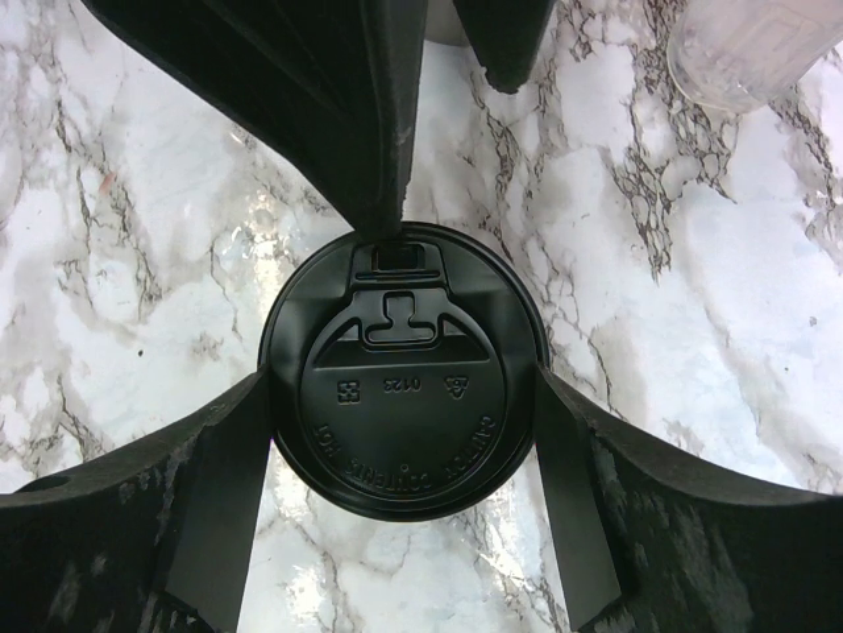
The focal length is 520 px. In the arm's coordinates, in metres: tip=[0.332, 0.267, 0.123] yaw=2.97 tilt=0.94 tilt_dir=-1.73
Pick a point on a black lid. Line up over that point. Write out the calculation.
Black lid: at (402, 442)
Where the gripper would land: (404, 387)
Error right in the picture ~ 0.000 m
Error up in the picture ~ -0.015 m
Picture right, in the arm's axes = (cos(yaw), sin(yaw)) = (cos(2.97), sin(2.97)) = (-0.985, 0.171)
Picture up, in the arm's axes = (-sin(yaw), cos(yaw)) = (-0.171, -0.985)
Move = error right * picture right + error up * picture up = 0.000 * (-0.985, 0.171) + (-0.015) * (-0.171, -0.985) = (0.003, 0.015) m
Target = tip + move = (0.332, 0.267) + (0.003, 0.015) = (0.335, 0.282) m
Length of the move = sqrt(0.003**2 + 0.015**2) = 0.015 m
Lined up already (within 0.02 m)? 0.015 < 0.02, so yes
